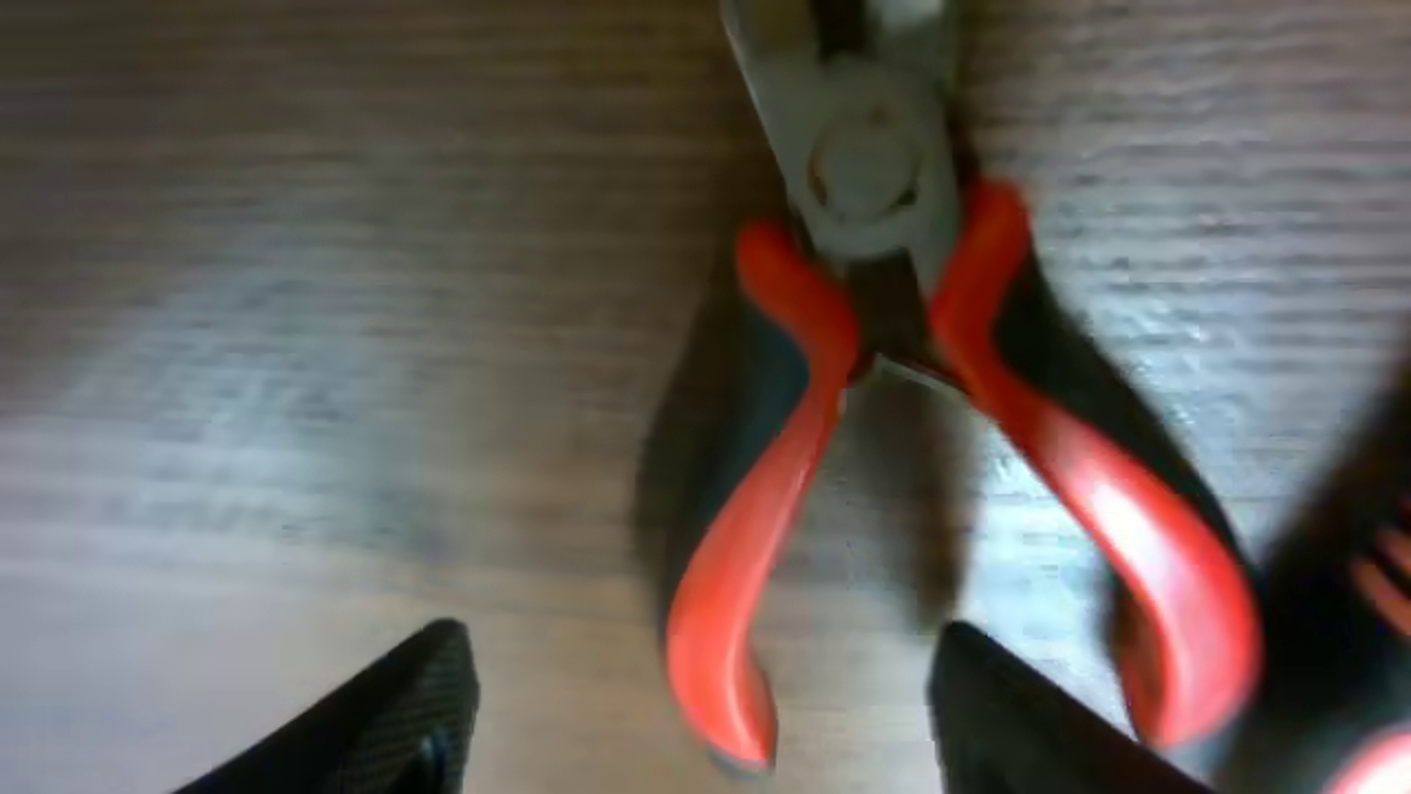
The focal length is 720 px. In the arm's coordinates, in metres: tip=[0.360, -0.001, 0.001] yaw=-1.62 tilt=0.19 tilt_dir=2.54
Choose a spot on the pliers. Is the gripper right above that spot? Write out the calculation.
Pliers: at (909, 234)
Going straight down, the gripper lands at: (697, 657)
Offset right in the picture ≈ 0.017 m
Offset up in the picture ≈ 0.060 m
Picture right, in the arm's axes = (cos(yaw), sin(yaw)) = (cos(-1.62), sin(-1.62)) = (-0.049, -0.999)
Picture up, in the arm's axes = (-sin(yaw), cos(yaw)) = (0.999, -0.049)
Move = offset right × picture right + offset up × picture up = 0.017 × (-0.049, -0.999) + 0.060 × (0.999, -0.049) = (0.059, -0.020) m
Target = tip + move = (0.360, -0.001) + (0.059, -0.020) = (0.419, -0.021) m
Length of the move = √(0.059² + (-0.020)²) = 0.062 m
Lined up (within 0.02 m)? 0.062 ≥ 0.02, so no
